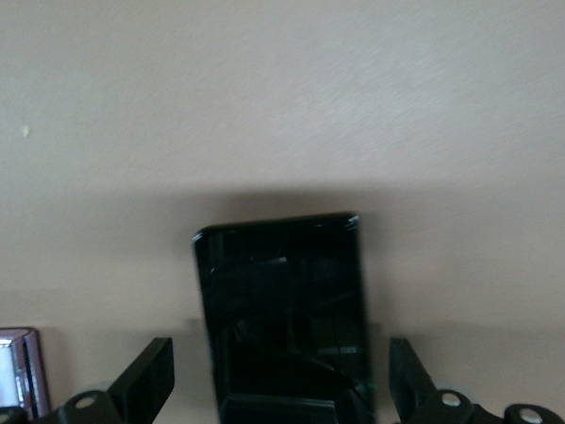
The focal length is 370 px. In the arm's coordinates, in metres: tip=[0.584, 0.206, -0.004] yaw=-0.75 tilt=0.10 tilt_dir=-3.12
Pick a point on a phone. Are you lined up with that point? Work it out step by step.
Phone: at (284, 298)
Where the gripper would land: (281, 346)
Offset right in the image ≈ 0.002 m
Offset up in the image ≈ 0.025 m
Image right, in the arm's axes = (cos(yaw), sin(yaw)) = (cos(-0.75), sin(-0.75)) = (0.732, -0.682)
Image up, in the arm's axes = (-sin(yaw), cos(yaw)) = (0.682, 0.732)
Move = offset right · image right + offset up · image up = 0.002 · (0.732, -0.682) + 0.025 · (0.682, 0.732) = (0.019, 0.017) m
Target = tip + move = (0.584, 0.206) + (0.019, 0.017) = (0.603, 0.223) m
Distance to move = √(0.019² + 0.017²) = 0.025 m
Lined up (within 0.02 m)? 0.025 ≥ 0.02, so no
